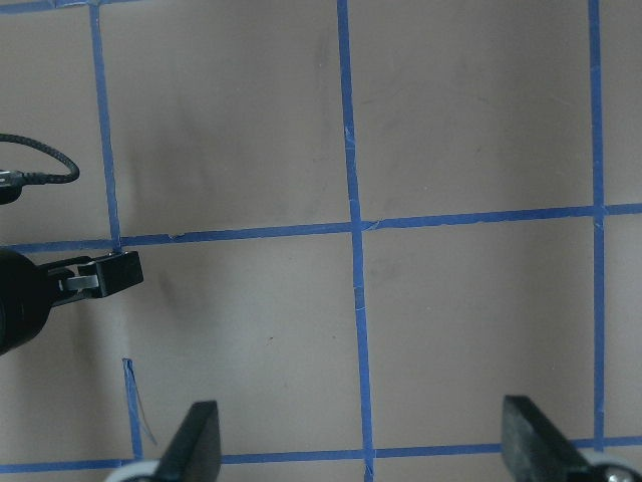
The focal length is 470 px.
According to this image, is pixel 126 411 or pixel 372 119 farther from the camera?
pixel 126 411

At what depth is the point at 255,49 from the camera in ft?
1.485

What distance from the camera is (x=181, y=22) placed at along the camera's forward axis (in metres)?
0.453

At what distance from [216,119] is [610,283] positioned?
0.423 meters

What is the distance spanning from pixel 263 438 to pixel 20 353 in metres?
0.273

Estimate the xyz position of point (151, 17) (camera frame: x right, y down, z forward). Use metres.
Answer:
(-0.167, -0.218, 0.453)

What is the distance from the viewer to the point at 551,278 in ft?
1.520

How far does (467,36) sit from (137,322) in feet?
1.425

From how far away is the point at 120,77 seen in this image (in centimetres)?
46.0

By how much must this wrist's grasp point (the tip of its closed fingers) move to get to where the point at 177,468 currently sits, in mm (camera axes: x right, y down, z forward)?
(-46, -4, -50)

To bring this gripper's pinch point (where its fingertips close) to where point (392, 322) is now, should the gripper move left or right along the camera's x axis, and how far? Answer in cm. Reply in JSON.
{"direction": "right", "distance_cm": 5.9}

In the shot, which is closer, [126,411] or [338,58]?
[338,58]

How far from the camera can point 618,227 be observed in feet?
1.496

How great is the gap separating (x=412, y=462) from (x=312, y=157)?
1.090 ft

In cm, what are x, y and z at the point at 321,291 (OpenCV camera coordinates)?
(-0.2, 5.1, 47.4)

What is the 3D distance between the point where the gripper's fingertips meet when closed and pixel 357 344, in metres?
0.322

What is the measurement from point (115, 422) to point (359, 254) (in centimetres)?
31.5

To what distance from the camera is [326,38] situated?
0.449 metres

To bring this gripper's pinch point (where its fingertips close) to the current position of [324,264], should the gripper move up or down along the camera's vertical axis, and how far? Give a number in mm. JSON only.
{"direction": "up", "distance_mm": 34}

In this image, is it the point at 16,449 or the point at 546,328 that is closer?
the point at 546,328

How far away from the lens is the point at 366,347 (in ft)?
1.568

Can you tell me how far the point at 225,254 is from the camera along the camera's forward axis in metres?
0.474

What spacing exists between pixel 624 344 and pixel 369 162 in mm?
315

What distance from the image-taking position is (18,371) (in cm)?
49.5

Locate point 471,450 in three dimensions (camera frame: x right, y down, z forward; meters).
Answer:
(0.154, 0.217, 0.484)
